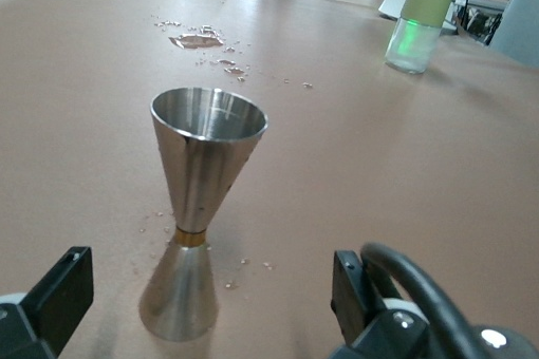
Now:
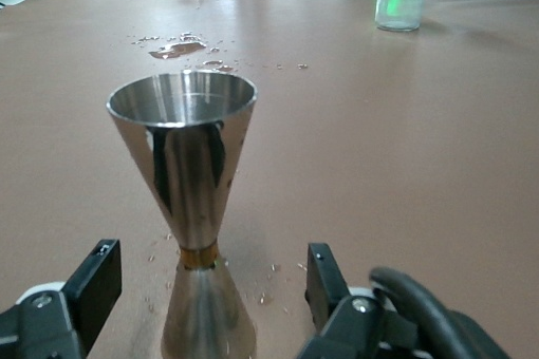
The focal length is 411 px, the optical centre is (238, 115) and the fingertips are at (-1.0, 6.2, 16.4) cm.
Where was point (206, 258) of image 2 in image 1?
[196, 240]
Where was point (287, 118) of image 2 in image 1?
[283, 132]
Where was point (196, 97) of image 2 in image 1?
[218, 112]
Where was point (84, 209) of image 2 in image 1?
[90, 174]
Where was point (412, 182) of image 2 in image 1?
[380, 216]
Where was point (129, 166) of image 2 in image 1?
[136, 145]
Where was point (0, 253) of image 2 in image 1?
[10, 198]
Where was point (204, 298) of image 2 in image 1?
[185, 272]
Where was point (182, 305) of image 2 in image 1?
[166, 273]
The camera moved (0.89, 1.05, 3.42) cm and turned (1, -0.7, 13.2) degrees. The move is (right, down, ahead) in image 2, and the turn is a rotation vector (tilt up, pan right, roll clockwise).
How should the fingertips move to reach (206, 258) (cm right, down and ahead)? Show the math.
Same point in image 1: (196, 240)
Lens distortion: small
Without the rotation = (196, 240) rotated by (-1, 0.7, -13.2) degrees = (231, 253)
Parallax in x = 231 - 206 = 25 px
Pixels from centre = 231 - 238 = -7 px
Depth = (focal length * move right - pixels from centre * move ahead) / parallax = (411 * 0.89 - (-7) * 3.42) / 25 = (365.79 - (-23.94)) / 25 = 389.73 / 25 = 15.6 cm
Right of the camera = (x - centre x) * depth / focal length = (206 - 238) * 15.6 / 411 = -1.2 cm
Down from the camera = (y - centre y) * depth / focal length = (258 - 115) * 15.6 / 411 = 5.4 cm
From the fingertips = (right, down, depth) - fingertips = (-1.2, 5.4, 15.6) - (-1.0, 6.2, 16.4) = (-0.2, -0.8, -0.8) cm
Between the fingers? yes
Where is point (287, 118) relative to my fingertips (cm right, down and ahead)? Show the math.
Same point in image 1: (283, 132)
Lens distortion: small
Without the rotation = (283, 132) rotated by (-1, 0.7, -13.2) degrees = (292, 128)
Parallax in y = 128 - 118 = 10 px
Pixels from centre = 128 - 115 = 13 px
Depth = (focal length * move down - pixels from centre * move ahead) / parallax = (411 * 1.05 - 13 * 3.42) / 10 = (431.55 - 44.46) / 10 = 387.09 / 10 = 38.7 cm
Right of the camera = (x - centre x) * depth / focal length = (287 - 238) * 38.7 / 411 = 4.6 cm
Down from the camera = (y - centre y) * depth / focal length = (118 - 115) * 38.7 / 411 = 0.3 cm
From the fingertips = (right, down, depth) - fingertips = (4.6, 0.3, 38.7) - (-1.0, 6.2, 16.4) = (5.6, -5.9, 22.3) cm
Between the fingers? no
